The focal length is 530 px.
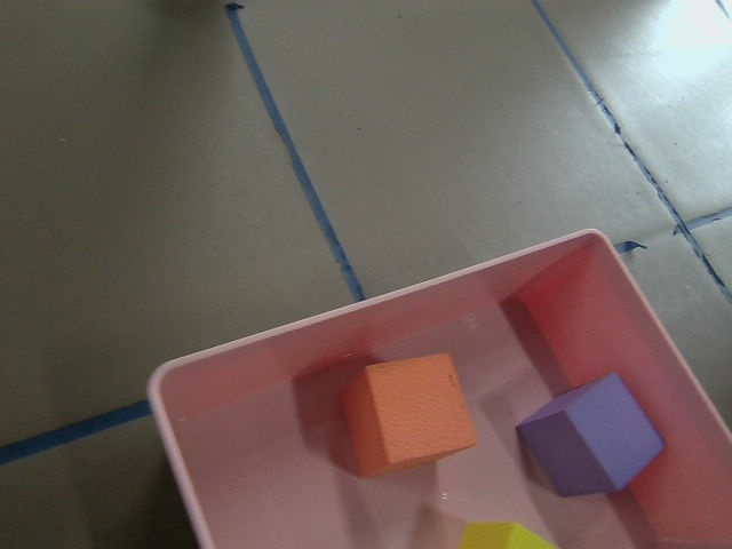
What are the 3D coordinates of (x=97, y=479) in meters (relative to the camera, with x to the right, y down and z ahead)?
(-0.159, 0.120, 0.314)

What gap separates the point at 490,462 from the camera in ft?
1.298

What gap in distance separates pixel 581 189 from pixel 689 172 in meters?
0.179

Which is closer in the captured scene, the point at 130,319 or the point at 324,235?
the point at 130,319

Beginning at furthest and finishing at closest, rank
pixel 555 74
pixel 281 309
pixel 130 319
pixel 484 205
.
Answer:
pixel 555 74
pixel 484 205
pixel 281 309
pixel 130 319

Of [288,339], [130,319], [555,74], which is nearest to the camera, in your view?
[288,339]

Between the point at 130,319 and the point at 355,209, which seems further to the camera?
the point at 355,209

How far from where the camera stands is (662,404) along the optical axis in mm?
382

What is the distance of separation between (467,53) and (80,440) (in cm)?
53.2

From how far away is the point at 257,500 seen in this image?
336mm

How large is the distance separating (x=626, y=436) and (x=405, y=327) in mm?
170

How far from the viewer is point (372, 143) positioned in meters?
0.497

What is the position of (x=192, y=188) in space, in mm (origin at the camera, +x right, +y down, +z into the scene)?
(-137, -70, 418)

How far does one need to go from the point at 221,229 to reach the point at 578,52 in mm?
522

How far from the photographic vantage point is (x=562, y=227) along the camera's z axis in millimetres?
528

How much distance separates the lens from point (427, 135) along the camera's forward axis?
0.524 m

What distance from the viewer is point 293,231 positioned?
0.430m

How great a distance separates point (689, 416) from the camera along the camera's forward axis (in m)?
0.367

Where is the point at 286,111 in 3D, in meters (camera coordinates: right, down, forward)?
(-0.072, -0.150, 0.480)

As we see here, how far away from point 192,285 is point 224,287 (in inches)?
0.88

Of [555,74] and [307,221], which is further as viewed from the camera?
[555,74]

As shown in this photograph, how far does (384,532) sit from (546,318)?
22.2 centimetres

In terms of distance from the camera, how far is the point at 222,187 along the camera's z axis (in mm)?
427
